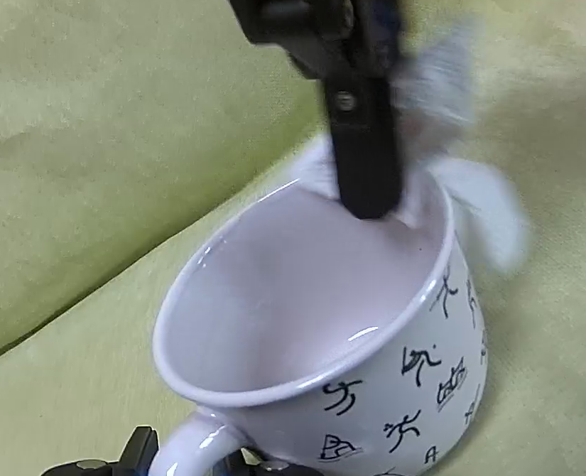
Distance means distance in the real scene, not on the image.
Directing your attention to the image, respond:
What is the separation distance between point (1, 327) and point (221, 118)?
1.228 ft

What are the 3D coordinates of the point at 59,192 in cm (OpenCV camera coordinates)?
(-23.4, -5.2, 50.2)

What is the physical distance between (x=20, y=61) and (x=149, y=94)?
13.1cm

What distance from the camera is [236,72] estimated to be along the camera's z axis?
487mm

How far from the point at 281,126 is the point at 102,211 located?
20.0 cm

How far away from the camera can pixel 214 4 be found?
1.500 feet

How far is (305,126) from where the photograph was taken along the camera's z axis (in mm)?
515

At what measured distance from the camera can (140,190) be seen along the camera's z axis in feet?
1.69

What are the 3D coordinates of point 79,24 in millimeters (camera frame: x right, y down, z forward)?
(-186, -207, 438)

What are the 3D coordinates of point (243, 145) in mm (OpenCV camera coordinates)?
(-47, -91, 515)

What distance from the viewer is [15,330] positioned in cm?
58.1

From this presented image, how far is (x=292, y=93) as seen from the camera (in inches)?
19.85

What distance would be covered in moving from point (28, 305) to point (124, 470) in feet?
1.77

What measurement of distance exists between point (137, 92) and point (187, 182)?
10.4 cm

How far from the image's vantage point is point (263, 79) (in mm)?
495

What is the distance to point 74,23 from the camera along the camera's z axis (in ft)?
1.43

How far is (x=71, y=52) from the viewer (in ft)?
1.47

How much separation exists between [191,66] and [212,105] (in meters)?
0.04
